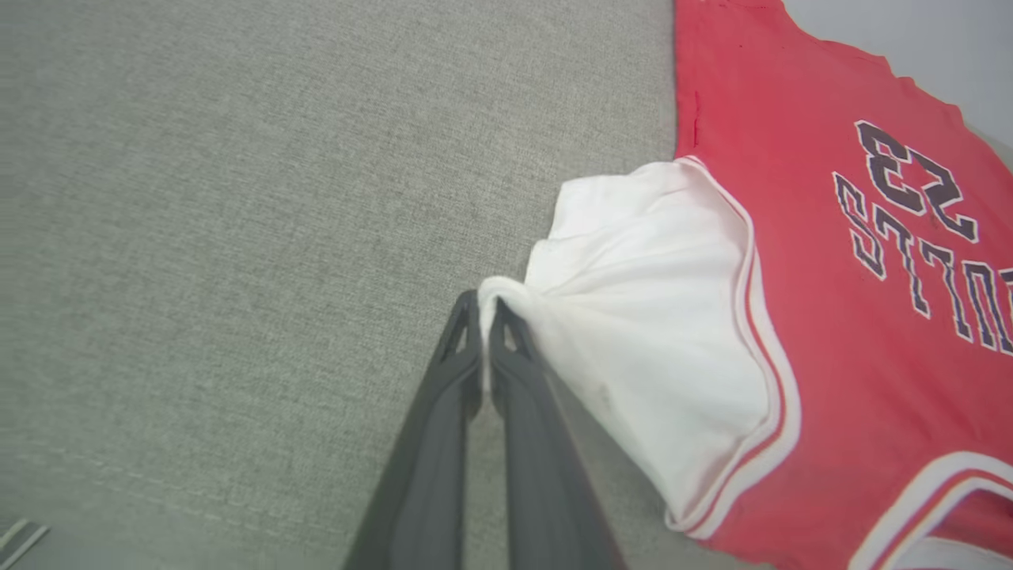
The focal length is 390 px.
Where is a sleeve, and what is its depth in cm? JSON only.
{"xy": [649, 317], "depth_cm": 15.0}
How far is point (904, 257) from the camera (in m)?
0.209
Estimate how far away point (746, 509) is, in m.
0.133
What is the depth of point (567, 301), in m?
0.142
